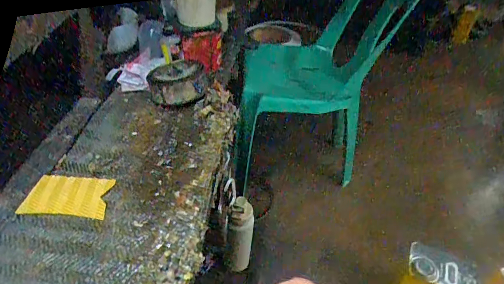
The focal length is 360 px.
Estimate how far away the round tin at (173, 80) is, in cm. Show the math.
Edges: (146, 80), (208, 80)
True size ≈ 11.2 cm
Apparent size = 208 - 146 = 62 px
Depth = focal length · true size / apparent size = 360 · 11.2 / 62 = 65.0 cm
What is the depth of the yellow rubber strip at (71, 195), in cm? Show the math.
Edges: (17, 208), (105, 214)
True size ≈ 11.8 cm
Apparent size = √((105 - 17)² + (214 - 208)²) = 88 px
Depth = focal length · true size / apparent size = 360 · 11.8 / 88 = 48.3 cm
